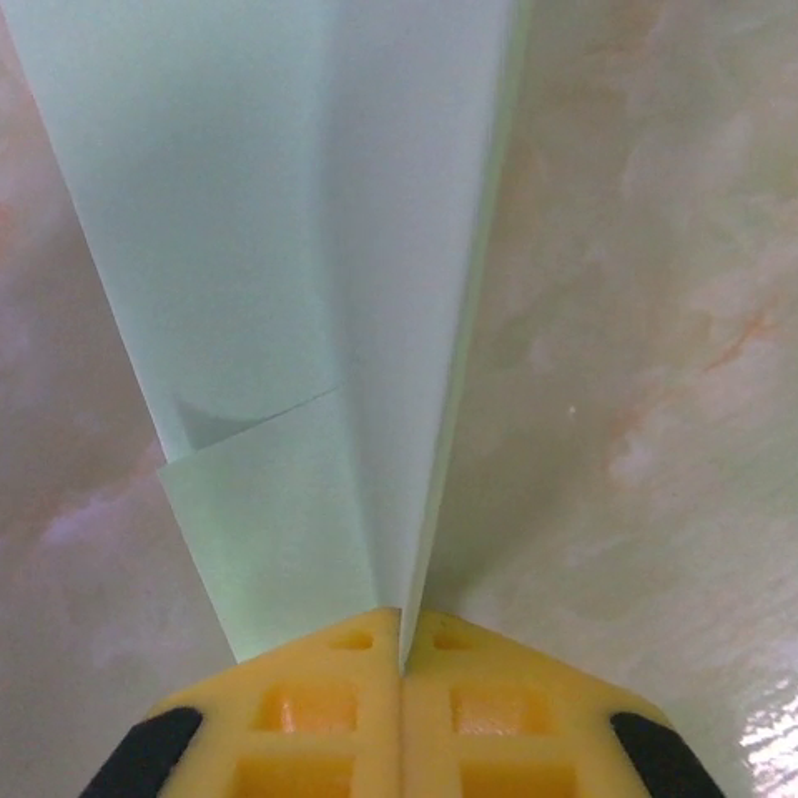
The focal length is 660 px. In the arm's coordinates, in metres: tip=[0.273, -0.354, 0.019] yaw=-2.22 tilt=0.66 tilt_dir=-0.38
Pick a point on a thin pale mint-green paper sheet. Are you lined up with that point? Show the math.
Thin pale mint-green paper sheet: at (280, 167)
Going straight down, the gripper lands at: (406, 599)
Error right in the picture ~ -0.021 m
Error up in the picture ~ 0.068 m
Picture right, in the arm's axes = (cos(yaw), sin(yaw)) = (cos(-2.22), sin(-2.22)) = (-0.605, -0.797)
Picture up, in the arm's axes = (-sin(yaw), cos(yaw)) = (0.797, -0.605)
Move = error right * picture right + error up * picture up = -0.021 * (-0.605, -0.797) + 0.068 * (0.797, -0.605) = (0.067, -0.024) m
Goal = tip + move = (0.273, -0.354) + (0.067, -0.024) = (0.340, -0.378) m
Length of the move = sqrt(0.067**2 + (-0.024)**2) = 0.071 m
Lined up (within 0.02 m)? 0.071 >= 0.02, so no
